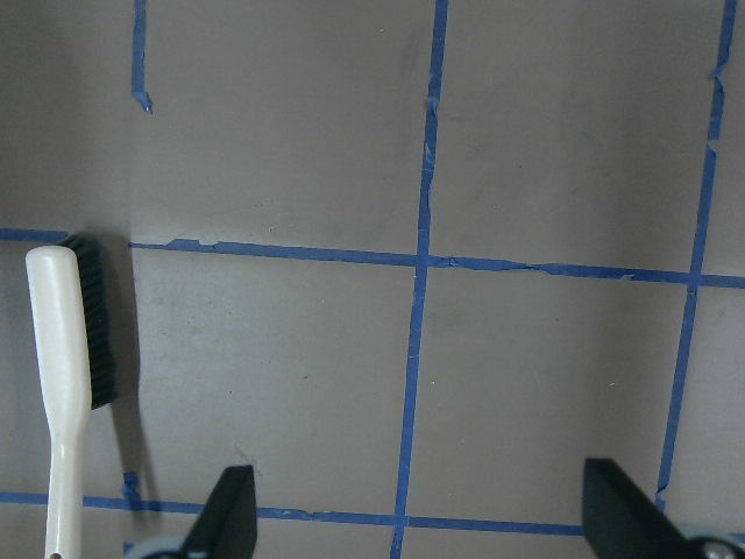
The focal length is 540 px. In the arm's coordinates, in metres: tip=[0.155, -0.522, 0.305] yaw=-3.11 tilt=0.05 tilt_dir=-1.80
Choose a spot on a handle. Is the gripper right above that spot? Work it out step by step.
Handle: at (50, 264)
Where the gripper would land: (385, 323)
Error right in the image ≈ -0.252 m
Error up in the image ≈ 0.060 m
Image right, in the arm's axes = (cos(yaw), sin(yaw)) = (cos(-3.11), sin(-3.11)) = (-1.000, -0.032)
Image up, in the arm's axes = (-sin(yaw), cos(yaw)) = (0.032, -1.000)
Move = error right · image right + error up · image up = -0.252 · (-1.000, -0.032) + 0.060 · (0.032, -1.000) = (0.254, -0.052) m
Target = tip + move = (0.155, -0.522) + (0.254, -0.052) = (0.409, -0.574) m
Distance to move = √(0.254² + (-0.052)²) = 0.259 m
Lined up (within 0.02 m)? 0.259 ≥ 0.02, so no
